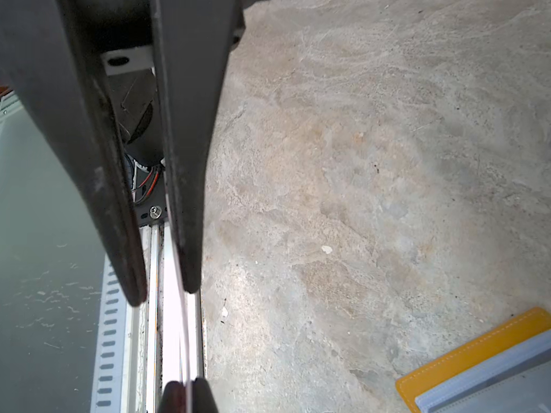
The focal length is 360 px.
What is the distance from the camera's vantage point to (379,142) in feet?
1.233

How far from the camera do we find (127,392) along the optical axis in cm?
33.9

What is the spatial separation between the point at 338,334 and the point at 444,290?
82mm

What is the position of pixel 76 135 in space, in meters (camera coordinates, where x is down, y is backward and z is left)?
(-0.014, -0.068, 0.043)

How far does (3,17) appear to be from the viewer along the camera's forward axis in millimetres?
55

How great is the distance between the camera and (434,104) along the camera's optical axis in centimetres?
37.6

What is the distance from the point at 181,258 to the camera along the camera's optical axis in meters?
0.089

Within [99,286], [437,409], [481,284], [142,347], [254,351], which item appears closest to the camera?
[437,409]

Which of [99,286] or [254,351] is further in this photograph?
[99,286]

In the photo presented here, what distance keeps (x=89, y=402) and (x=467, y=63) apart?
0.484 meters

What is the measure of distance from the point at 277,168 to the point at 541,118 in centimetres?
20.9

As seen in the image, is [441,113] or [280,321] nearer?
[280,321]

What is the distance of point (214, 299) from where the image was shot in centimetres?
35.8

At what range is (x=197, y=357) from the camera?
337 mm

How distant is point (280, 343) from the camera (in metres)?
0.326

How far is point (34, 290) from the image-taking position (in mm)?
432

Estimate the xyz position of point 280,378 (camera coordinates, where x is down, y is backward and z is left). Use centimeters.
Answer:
(13.5, -31.4, 0.0)

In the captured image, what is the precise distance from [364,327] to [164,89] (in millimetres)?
281

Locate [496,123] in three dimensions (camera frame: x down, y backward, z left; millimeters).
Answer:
(-65, -353, -173)

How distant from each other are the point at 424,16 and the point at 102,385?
0.494 meters

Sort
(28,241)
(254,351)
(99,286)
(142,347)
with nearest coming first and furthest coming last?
(254,351) < (142,347) < (99,286) < (28,241)

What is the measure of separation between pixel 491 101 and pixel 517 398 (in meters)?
0.216

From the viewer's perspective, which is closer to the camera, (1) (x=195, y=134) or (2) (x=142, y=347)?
(1) (x=195, y=134)
